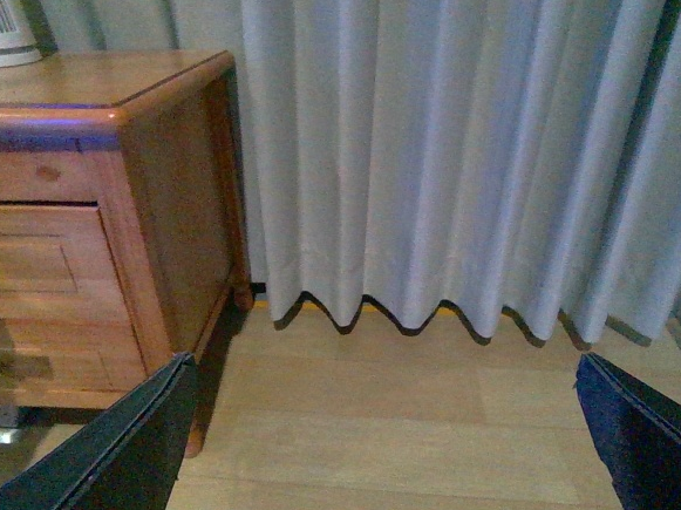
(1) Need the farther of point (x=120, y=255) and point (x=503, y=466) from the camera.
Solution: Point (x=503, y=466), by depth.
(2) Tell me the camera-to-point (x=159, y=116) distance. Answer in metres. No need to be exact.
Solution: 0.53m from the camera.
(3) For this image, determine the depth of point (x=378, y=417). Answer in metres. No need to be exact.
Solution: About 0.76m from the camera.
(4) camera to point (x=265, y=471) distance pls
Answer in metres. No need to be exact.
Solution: That's 0.67m.
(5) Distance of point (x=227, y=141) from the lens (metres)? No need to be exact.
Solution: Looks like 0.76m.
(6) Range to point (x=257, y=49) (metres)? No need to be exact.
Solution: About 0.67m from the camera.
